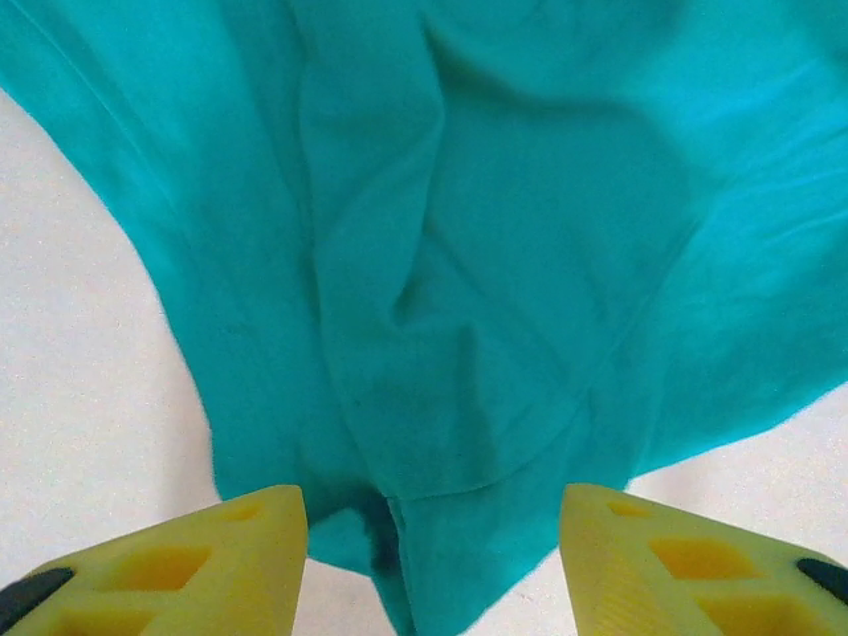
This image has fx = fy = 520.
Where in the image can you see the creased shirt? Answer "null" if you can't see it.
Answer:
x=504, y=264
